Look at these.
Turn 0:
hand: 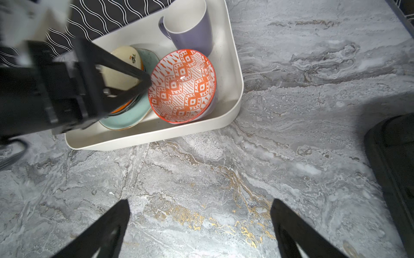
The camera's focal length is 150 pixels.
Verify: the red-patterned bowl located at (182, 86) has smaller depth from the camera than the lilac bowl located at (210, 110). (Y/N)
N
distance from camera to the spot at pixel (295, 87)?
264 millimetres, roughly.
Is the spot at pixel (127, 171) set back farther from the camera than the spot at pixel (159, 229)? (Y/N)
Y
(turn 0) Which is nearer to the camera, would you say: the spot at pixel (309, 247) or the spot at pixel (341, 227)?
The spot at pixel (309, 247) is the nearer one.
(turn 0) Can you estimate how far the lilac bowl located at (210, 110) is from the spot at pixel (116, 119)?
Close to 226 millimetres.
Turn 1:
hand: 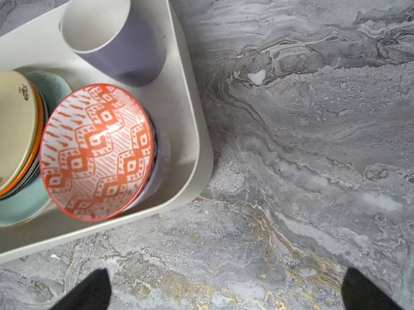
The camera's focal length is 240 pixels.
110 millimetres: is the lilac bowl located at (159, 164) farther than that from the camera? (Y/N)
Y
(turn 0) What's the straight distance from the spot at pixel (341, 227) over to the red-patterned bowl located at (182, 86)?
It comes to 331 millimetres.
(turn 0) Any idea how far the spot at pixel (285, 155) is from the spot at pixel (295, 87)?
Around 119 millimetres.
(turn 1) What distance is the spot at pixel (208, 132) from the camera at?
I'd estimate 265 millimetres.
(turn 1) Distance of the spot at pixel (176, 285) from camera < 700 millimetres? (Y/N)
Y
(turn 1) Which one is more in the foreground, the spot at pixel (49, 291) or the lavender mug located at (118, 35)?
The lavender mug located at (118, 35) is closer.
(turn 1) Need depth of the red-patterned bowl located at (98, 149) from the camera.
It's roughly 261 millimetres from the lens.
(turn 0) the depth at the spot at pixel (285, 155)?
The camera is 240 millimetres from the spot at pixel (285, 155).
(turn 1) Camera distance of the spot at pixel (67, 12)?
262 millimetres or so.
